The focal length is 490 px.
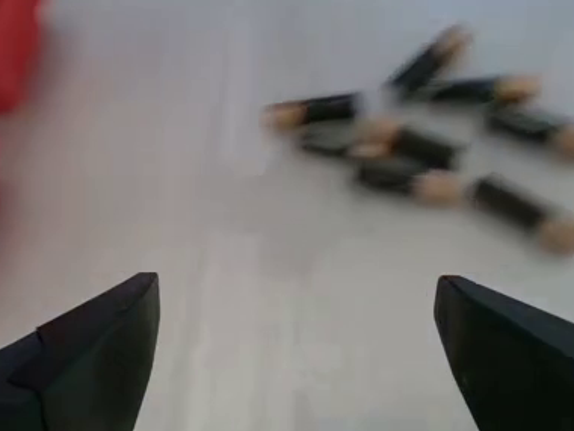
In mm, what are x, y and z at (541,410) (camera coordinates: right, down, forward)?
(37, 29, 76)

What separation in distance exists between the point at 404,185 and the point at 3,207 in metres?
0.23

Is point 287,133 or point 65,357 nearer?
point 65,357

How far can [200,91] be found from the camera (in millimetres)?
291

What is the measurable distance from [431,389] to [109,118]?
230mm

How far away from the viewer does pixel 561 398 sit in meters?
0.07

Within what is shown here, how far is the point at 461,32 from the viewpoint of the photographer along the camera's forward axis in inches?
10.95

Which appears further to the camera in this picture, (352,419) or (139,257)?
(139,257)

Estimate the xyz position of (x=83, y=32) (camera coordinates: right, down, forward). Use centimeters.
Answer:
(-14.4, -12.9, 33.1)

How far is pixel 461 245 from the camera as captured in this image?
229 millimetres

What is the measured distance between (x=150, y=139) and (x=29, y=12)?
0.12m

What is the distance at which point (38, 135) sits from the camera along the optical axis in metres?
0.30

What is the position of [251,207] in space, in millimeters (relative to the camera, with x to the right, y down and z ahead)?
(-19, -4, 252)

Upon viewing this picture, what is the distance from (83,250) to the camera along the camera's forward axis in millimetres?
257

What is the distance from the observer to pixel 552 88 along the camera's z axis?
0.26m

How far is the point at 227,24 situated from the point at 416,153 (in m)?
0.15

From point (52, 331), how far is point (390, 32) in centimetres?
26.4

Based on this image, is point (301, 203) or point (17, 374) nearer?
point (17, 374)

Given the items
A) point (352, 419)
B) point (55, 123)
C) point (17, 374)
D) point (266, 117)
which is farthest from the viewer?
point (55, 123)

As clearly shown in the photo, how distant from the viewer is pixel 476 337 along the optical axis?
0.09 metres

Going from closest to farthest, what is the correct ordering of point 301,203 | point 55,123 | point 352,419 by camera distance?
point 352,419, point 301,203, point 55,123

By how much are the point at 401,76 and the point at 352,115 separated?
0.108 feet

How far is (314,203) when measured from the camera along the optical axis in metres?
0.25
